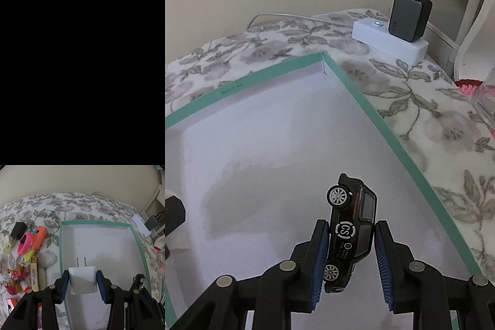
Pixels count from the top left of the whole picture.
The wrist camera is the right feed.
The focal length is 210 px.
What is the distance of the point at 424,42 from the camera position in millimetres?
249

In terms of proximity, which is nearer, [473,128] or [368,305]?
[368,305]

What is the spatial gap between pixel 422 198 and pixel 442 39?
1.127ft

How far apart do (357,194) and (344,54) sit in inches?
9.10

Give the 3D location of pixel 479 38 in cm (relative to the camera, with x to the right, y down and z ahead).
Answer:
(19.6, -17.4, 19.5)

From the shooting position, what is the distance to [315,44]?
287mm

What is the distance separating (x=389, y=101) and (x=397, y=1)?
0.468 feet

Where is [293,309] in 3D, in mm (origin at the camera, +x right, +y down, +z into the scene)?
(-15, 52, 63)

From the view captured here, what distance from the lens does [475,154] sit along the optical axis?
7.27 inches

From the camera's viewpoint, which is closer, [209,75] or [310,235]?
[310,235]

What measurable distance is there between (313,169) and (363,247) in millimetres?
90

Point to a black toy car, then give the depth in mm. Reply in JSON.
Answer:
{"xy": [351, 231], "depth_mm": 108}

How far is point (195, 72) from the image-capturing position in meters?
0.280

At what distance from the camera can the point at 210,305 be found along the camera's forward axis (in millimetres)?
53

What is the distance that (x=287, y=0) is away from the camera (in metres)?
0.341

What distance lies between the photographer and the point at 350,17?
1.126 ft

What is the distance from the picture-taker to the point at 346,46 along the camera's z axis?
28.3 centimetres
